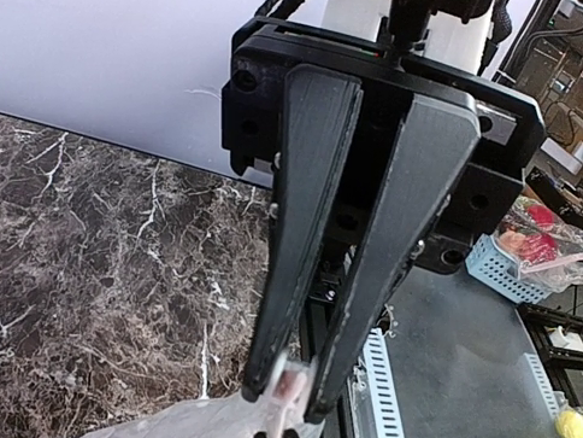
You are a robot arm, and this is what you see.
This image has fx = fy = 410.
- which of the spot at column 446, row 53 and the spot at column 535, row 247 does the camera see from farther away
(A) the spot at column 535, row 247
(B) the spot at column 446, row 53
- (A) the spot at column 535, row 247
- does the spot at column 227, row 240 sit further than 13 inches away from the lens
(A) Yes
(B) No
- (A) Yes
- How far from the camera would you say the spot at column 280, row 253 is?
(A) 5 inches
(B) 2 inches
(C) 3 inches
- (C) 3 inches
